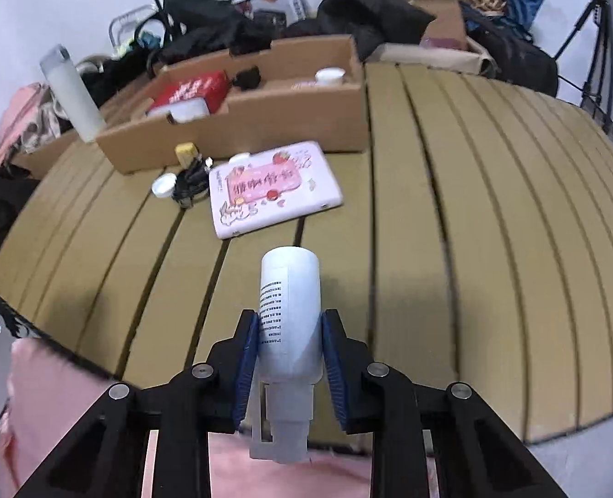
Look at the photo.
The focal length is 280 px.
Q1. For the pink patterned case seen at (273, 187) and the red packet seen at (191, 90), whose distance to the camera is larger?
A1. the red packet

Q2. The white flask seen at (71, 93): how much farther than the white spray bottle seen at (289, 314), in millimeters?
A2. 213 millimeters

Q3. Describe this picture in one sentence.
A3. A black two-fingered gripper holds a white bottle over a slatted tan table, with a pink and white packet, a cardboard box and assorted clutter farther back.

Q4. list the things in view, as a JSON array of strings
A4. ["black gripper", "white bottle", "pink and white packet", "open cardboard box", "red package", "small yellow block", "coiled black cable", "slatted table", "pink cloth", "tripod legs"]

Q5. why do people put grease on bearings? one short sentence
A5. It reduces friction and wear between the moving parts.

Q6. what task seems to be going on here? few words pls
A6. gripping a white bottle over a table

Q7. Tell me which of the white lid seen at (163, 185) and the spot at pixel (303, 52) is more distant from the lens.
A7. the spot at pixel (303, 52)

